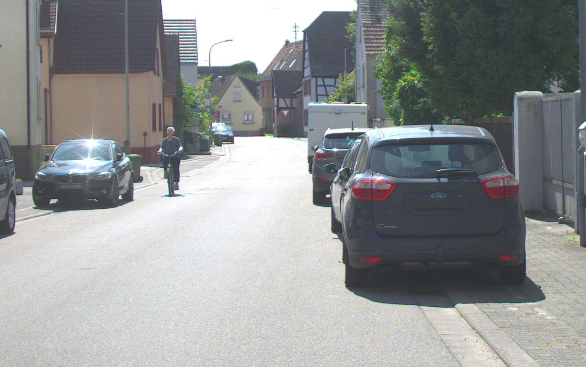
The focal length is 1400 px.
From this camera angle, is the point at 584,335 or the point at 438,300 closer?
the point at 584,335

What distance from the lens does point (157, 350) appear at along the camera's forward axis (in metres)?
9.93

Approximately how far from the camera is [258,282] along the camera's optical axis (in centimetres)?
1431

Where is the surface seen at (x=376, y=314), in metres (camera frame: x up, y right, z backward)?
(-1.11, 0.71, -11.93)

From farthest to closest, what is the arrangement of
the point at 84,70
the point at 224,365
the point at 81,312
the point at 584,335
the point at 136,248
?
the point at 84,70, the point at 136,248, the point at 81,312, the point at 584,335, the point at 224,365

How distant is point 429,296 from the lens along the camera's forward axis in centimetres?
1339

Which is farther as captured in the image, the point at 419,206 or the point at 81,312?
the point at 419,206

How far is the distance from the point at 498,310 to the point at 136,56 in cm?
5610

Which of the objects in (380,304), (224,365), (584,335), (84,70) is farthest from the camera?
(84,70)

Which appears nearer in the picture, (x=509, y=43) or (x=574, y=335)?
(x=574, y=335)

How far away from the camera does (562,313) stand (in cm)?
1185

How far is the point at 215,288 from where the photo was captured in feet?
45.4

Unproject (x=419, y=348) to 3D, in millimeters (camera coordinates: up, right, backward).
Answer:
(-1185, 922, -10190)

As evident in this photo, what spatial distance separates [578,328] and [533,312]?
1189 mm

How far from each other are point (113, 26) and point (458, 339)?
58.8m

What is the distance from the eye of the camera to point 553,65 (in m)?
26.0

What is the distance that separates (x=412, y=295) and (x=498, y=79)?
43.6 feet

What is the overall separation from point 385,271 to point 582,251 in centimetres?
380

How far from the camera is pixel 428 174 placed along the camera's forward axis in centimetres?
1386

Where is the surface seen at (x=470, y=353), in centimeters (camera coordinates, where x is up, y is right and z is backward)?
(-120, 126, -998)

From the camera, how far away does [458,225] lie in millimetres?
13275

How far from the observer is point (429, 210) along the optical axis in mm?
13331

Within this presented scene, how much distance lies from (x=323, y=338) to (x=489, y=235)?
332 centimetres
